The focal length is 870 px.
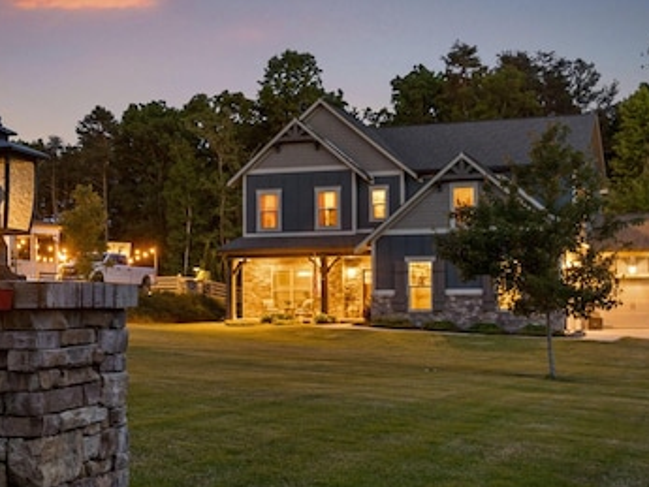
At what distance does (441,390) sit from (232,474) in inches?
314

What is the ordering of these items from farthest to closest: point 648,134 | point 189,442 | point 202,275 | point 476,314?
point 648,134
point 202,275
point 476,314
point 189,442

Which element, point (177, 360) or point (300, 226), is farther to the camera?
point (300, 226)

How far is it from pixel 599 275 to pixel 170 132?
46.4 metres

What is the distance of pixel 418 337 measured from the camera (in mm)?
26821

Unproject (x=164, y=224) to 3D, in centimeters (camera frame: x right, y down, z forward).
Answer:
(-1093, -127, 5918)

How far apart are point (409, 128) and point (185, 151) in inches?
774

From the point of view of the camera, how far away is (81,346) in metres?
4.12

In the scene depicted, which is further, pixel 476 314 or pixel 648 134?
pixel 648 134

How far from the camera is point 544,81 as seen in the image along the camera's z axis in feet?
237

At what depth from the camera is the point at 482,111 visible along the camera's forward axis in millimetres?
54049

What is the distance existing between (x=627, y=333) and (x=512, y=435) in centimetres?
2354

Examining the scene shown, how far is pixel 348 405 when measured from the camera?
1257cm

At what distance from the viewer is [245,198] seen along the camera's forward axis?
34.7 m

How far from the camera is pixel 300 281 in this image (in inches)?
1325

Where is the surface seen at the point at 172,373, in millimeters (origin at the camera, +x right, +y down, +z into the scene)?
(-2656, 2263, 15003)

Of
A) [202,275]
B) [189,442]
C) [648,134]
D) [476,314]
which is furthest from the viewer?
[648,134]

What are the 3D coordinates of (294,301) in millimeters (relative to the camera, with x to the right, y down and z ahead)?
(-1175, 2266, 33669)

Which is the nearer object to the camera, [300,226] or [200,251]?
[300,226]

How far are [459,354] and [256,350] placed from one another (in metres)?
5.68

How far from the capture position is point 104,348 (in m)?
4.33

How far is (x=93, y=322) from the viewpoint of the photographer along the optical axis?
4255 millimetres

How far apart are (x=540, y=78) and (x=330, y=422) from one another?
6518 centimetres
